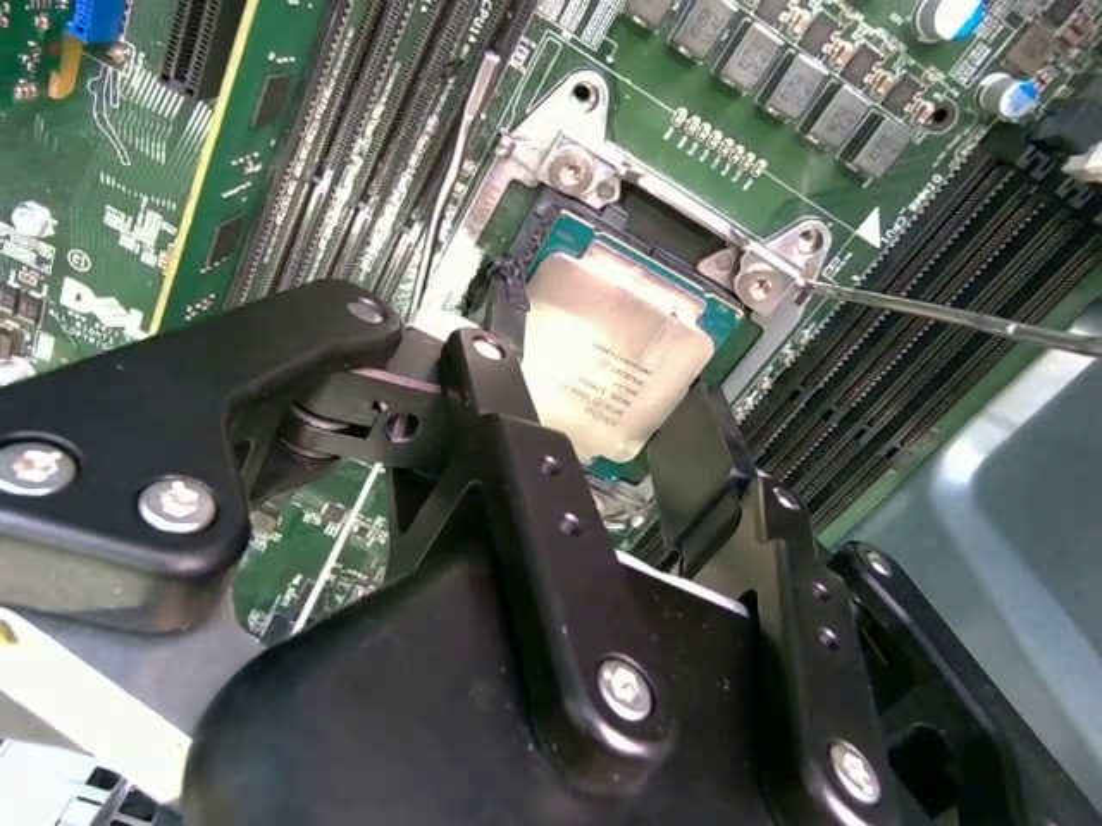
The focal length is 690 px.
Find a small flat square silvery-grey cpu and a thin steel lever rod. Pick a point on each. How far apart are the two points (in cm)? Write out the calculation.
Small flat square silvery-grey cpu: at (612, 370), depth ~ 15.3 cm
Thin steel lever rod: at (965, 319), depth ~ 10.4 cm
Gap in the image plane ~ 5.0 cm
Depth gap = 15.3 - 10.4 = 4.9 cm
Total distance = sqrt(gap in the image plane**2 + depth gap**2) = sqrt(5.0**2 + 4.9**2) = 7.0 cm
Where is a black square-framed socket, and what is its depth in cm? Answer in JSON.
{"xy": [517, 276], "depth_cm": 14.5}
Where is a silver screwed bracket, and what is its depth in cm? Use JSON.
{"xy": [579, 171], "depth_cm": 13.6}
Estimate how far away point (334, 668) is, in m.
0.060
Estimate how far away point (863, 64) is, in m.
0.128
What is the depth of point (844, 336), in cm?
15.3
